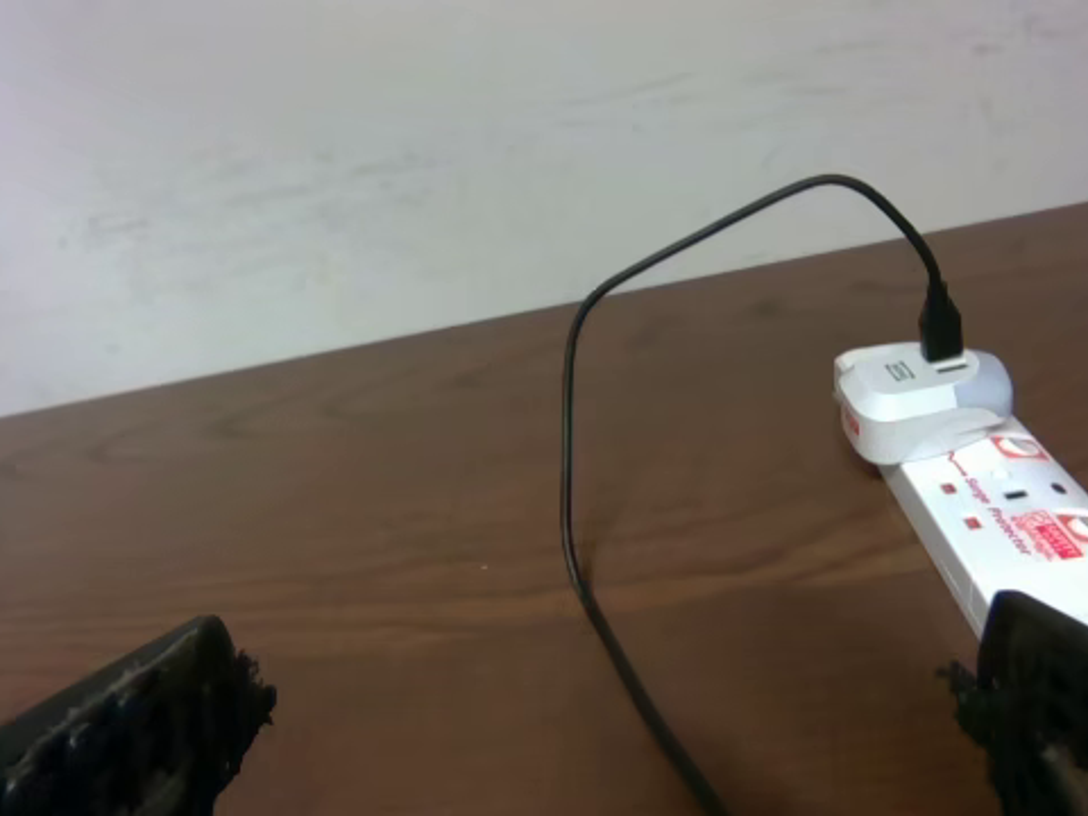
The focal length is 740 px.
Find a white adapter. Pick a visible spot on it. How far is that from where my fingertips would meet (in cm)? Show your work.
Where the fingertips would meet: at (587, 674), depth ≈ 9.5 cm
White adapter: at (921, 406), depth ≈ 31.6 cm
Forward = object depth − fingertip depth = 31.6 − 9.5 = 22.1 cm
Right of the fingertips ≈ 14.3 cm
Down from the fingertips ≈ -3.4 cm
Total distance = √(forward² + right² + down²) = √(22.1² + 14.3² + (-3.4)²) = 26.5 cm
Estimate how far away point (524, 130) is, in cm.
55.4
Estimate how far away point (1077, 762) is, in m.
0.074
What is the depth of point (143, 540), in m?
0.455
